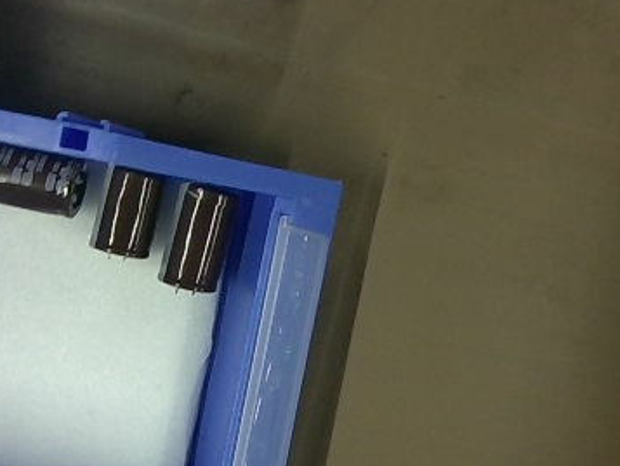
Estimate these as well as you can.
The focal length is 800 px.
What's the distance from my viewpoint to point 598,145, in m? 0.446 metres.
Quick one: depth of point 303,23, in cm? 44.0 centimetres.
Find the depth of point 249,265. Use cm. 39.9 centimetres.
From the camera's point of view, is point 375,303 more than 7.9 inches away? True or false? True.
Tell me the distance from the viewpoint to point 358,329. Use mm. 454 millimetres.
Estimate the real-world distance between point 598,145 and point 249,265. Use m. 0.208 metres.
